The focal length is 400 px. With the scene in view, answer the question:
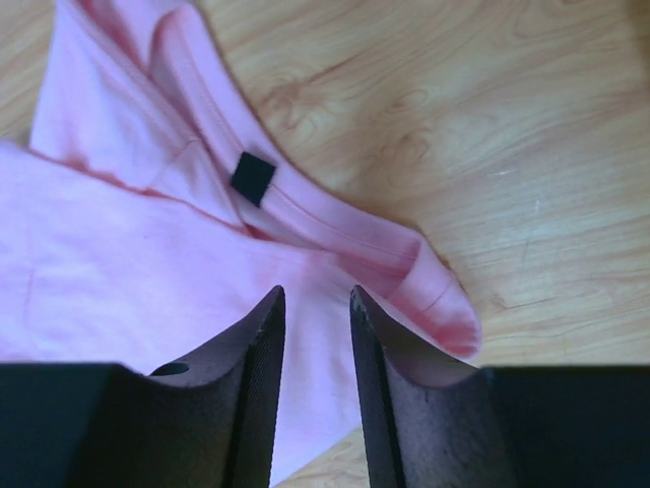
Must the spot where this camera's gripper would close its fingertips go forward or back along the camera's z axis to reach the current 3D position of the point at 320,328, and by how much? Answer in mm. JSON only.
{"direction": "forward", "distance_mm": 25}

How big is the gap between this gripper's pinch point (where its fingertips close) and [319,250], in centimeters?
3.2

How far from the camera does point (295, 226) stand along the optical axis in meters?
0.176

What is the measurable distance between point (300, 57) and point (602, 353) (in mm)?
176

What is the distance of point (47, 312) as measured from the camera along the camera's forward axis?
0.226 metres

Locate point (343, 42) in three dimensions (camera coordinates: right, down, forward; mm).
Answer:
(9, -76, 149)

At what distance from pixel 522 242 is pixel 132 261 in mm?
182

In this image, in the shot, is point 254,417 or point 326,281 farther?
point 326,281

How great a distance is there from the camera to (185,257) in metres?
0.191

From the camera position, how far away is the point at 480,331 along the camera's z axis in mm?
170

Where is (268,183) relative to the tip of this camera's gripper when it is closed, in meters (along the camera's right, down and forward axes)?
(-0.021, -0.046, 0.021)

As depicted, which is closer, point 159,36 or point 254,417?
point 254,417

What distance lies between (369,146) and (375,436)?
4.36 inches

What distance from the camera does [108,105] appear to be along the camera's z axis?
17.3 centimetres

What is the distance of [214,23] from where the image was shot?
0.157 metres

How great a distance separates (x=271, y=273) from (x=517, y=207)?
107 millimetres

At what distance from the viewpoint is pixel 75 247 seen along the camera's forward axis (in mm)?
204

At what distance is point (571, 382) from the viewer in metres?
0.033

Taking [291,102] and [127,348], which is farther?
[127,348]

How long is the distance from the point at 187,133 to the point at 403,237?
10.5cm

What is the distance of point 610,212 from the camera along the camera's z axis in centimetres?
14.7

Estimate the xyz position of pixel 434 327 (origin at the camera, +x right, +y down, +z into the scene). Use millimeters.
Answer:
(47, 36, 164)

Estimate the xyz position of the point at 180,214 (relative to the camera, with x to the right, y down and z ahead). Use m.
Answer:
(-0.065, -0.013, 0.183)

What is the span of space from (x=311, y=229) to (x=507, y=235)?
0.267 feet

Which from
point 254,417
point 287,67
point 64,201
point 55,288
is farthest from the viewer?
point 55,288

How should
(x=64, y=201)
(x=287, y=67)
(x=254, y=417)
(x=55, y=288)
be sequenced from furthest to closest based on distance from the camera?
(x=55, y=288)
(x=64, y=201)
(x=287, y=67)
(x=254, y=417)

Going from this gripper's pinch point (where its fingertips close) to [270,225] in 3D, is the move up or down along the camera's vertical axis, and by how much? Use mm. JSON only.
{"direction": "up", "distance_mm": 28}
